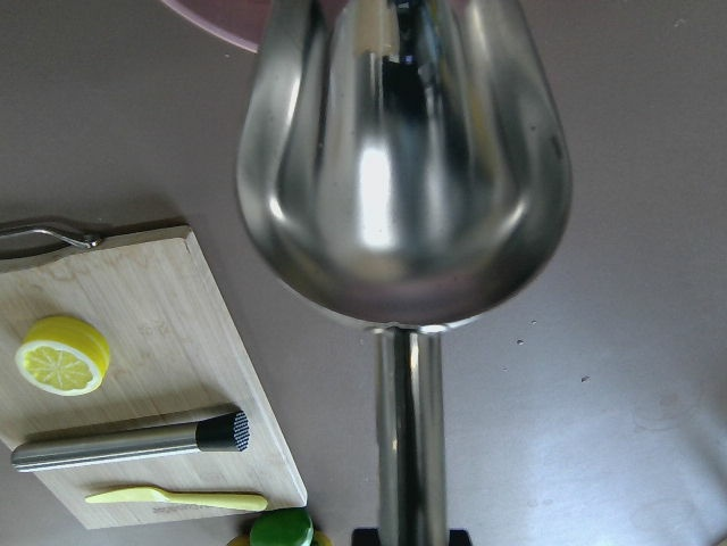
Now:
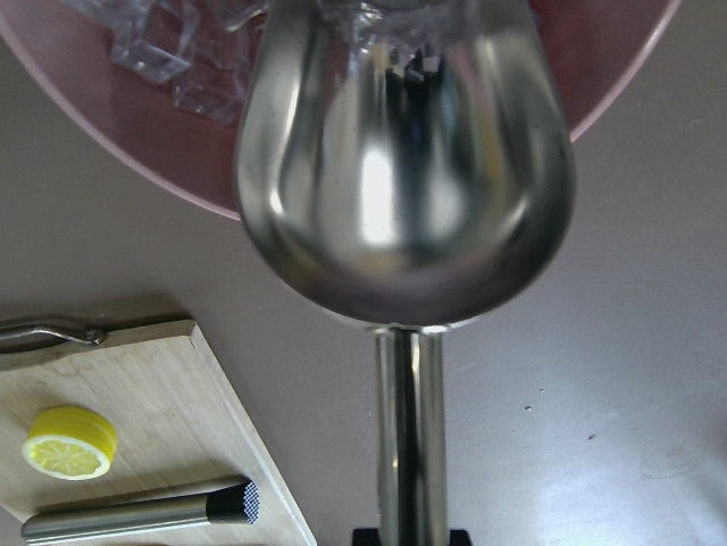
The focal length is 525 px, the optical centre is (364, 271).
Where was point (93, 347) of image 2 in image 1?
[90, 249]
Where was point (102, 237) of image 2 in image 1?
[103, 130]
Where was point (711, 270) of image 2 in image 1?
[702, 189]
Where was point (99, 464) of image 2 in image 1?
[91, 377]
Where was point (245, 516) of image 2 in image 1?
[235, 443]
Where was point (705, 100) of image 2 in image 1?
out of view
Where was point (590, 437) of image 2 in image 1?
[582, 379]
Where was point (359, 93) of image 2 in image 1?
moved
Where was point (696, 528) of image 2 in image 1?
[692, 492]
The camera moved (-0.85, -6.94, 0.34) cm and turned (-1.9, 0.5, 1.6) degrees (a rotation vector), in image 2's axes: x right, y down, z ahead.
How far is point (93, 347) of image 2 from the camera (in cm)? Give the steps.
Match in image 1: (90, 249)
Lens distortion: small
Without the rotation = (90, 249) rotated by (1.9, -0.5, -1.6) degrees = (83, 239)
Shift in y = 239 - 347 = -108 px
Pixels from centre = 239 - 271 = -32 px
Depth = (focal length × move down - pixels from centre × move ahead) / shift = (525 × (-6.94) - (-32) × 0.34) / (-108) = (-3643.5 - (-10.88)) / (-108) = -3632.62 / (-108) = 33.6 cm
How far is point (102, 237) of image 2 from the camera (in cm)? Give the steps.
Match in image 1: (103, 130)
Lens distortion: small
Without the rotation = (103, 130) rotated by (1.9, -0.5, -1.6) degrees = (91, 118)
Shift in y = 118 - 237 = -119 px
Pixels from centre = 118 - 271 = -153 px
Depth = (focal length × move down - pixels from centre × move ahead) / shift = (525 × (-6.94) - (-153) × 0.34) / (-119) = (-3643.5 - (-52.02)) / (-119) = -3591.48 / (-119) = 30.2 cm
